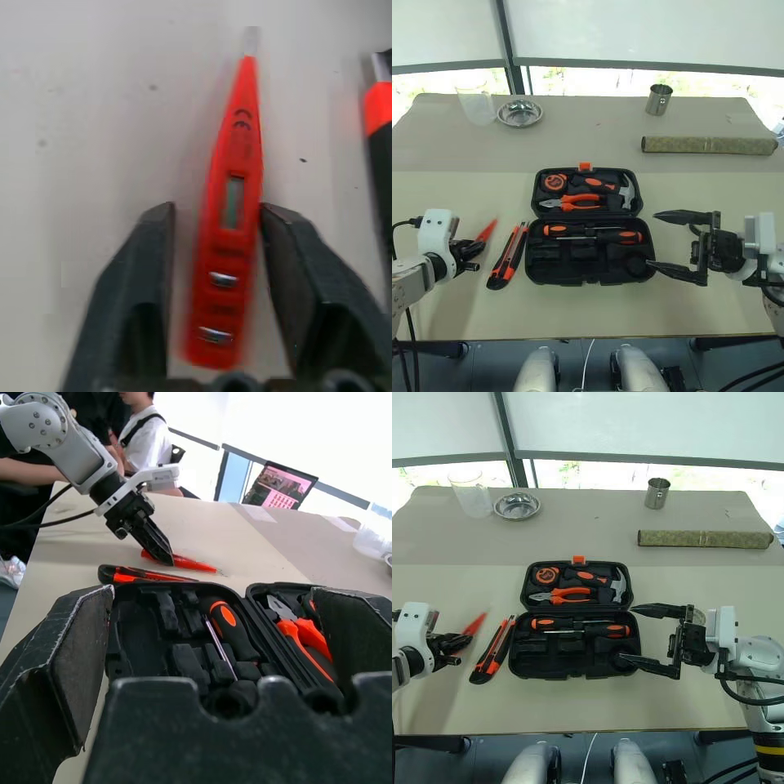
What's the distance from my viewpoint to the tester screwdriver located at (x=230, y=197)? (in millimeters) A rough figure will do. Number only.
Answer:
92
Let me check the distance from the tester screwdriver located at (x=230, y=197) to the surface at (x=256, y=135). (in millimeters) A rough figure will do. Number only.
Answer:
22
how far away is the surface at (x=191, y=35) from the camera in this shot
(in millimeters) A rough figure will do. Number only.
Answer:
118
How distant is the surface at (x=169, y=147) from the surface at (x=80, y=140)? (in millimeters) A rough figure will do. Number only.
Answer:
29
